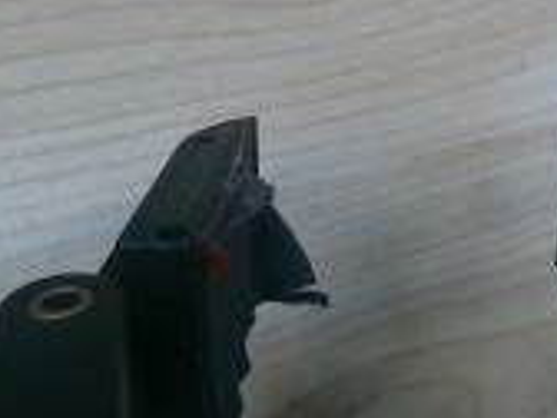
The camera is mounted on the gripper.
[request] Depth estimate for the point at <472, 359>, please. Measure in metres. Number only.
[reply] 0.125
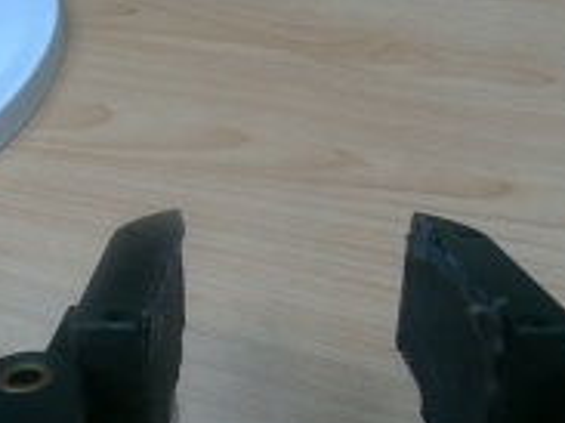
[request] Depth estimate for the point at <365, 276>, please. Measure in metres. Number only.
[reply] 0.187
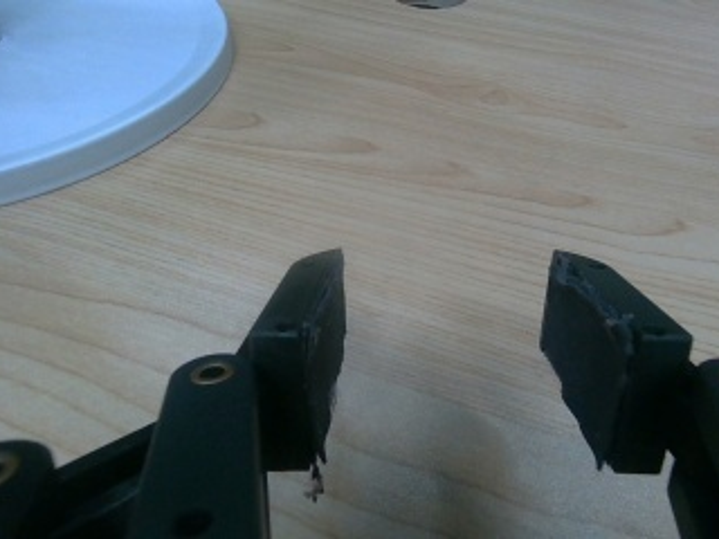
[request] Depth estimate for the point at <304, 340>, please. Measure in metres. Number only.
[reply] 0.072
